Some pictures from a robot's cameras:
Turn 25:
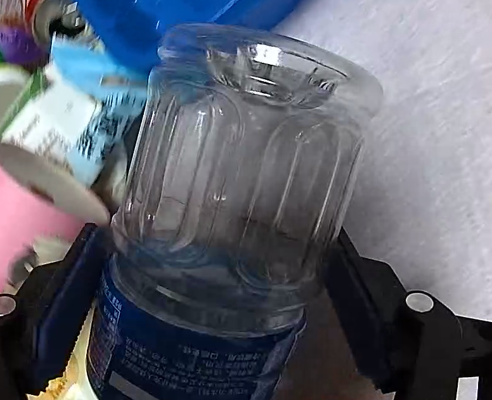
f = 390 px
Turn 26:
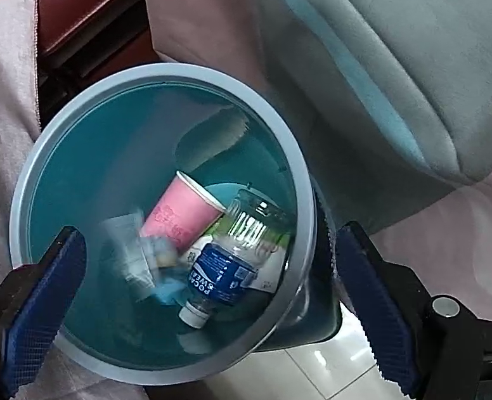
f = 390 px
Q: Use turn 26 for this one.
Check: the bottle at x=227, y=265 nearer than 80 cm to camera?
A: yes
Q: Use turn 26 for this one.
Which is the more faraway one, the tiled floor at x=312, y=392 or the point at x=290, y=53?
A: the tiled floor at x=312, y=392
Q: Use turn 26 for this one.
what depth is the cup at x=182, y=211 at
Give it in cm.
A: About 41.5 cm.
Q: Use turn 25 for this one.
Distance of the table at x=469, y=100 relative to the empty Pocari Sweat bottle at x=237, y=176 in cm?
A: They're about 11.2 cm apart.
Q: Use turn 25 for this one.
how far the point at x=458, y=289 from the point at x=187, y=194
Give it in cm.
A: I get 11.4 cm.
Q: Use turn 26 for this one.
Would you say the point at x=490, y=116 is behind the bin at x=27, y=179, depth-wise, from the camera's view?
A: no
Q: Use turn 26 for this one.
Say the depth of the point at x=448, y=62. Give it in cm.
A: It's roughly 11.3 cm from the lens.
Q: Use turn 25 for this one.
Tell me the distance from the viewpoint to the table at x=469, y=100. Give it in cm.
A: Depth: 13.6 cm.
